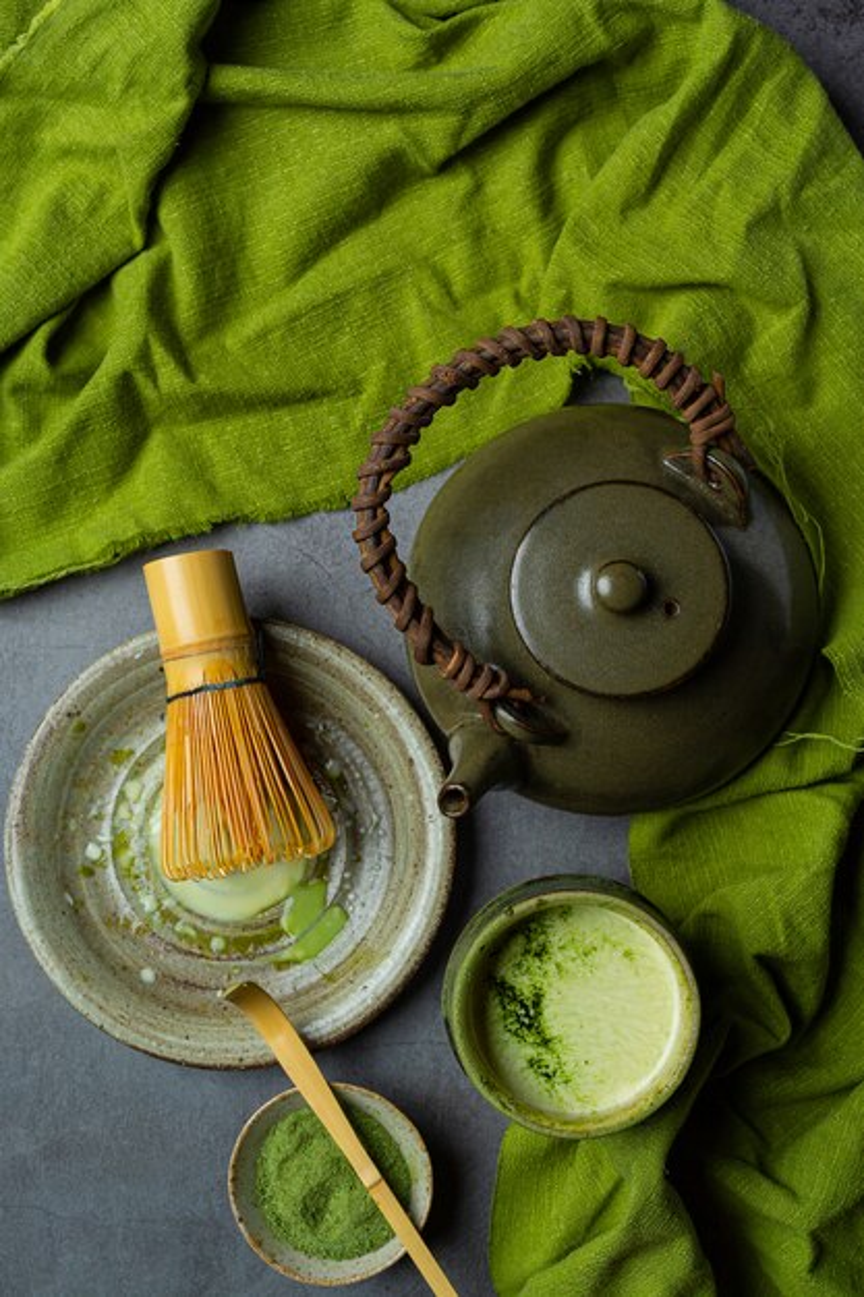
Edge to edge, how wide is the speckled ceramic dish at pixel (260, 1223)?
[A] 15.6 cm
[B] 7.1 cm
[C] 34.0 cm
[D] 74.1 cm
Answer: B
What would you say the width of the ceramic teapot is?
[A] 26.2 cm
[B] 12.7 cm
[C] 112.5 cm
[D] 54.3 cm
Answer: B
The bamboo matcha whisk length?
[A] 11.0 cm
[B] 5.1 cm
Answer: A
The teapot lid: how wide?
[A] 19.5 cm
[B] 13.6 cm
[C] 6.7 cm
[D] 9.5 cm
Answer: C
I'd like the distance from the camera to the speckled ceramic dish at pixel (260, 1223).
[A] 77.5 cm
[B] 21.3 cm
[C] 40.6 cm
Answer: A
